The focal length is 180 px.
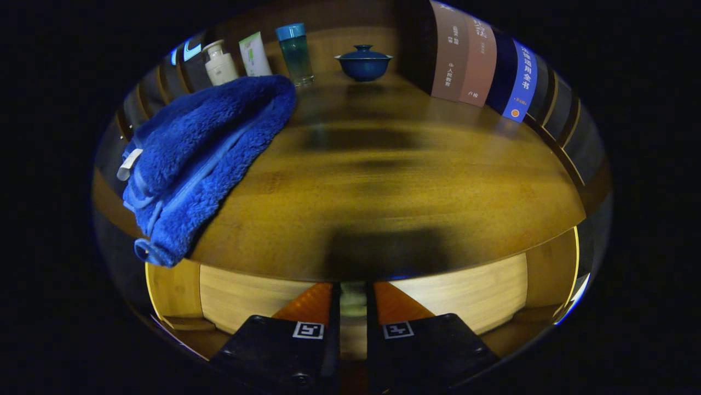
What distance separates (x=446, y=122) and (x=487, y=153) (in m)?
0.048

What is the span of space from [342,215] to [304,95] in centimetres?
18.0

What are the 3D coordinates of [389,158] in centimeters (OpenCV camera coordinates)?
(2.1, -3.2, 10.5)

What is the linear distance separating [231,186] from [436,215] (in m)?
0.126

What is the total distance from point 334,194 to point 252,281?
70mm

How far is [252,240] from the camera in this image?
83 mm

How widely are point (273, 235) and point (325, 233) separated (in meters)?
0.028

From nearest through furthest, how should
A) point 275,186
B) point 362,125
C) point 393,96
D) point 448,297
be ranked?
point 448,297 → point 275,186 → point 362,125 → point 393,96

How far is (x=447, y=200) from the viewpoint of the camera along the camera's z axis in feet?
0.289

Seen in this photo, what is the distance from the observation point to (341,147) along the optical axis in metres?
0.113

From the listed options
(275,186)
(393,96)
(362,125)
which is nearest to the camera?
(275,186)

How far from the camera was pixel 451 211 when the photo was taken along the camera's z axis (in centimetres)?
8.5

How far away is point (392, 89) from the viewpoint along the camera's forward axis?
0.163 m

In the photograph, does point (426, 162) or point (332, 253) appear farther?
point (426, 162)

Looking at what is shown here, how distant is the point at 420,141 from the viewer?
0.113 m

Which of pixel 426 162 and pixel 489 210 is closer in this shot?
pixel 489 210

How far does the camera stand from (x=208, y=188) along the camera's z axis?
82mm

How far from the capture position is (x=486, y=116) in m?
0.137

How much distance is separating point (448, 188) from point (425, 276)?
0.057 meters

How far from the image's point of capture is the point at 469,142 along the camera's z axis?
0.368ft

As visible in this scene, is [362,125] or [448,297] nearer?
[448,297]

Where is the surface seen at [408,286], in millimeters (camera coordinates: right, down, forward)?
(24, 42, 71)

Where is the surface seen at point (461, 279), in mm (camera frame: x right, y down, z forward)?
(52, 42, 69)
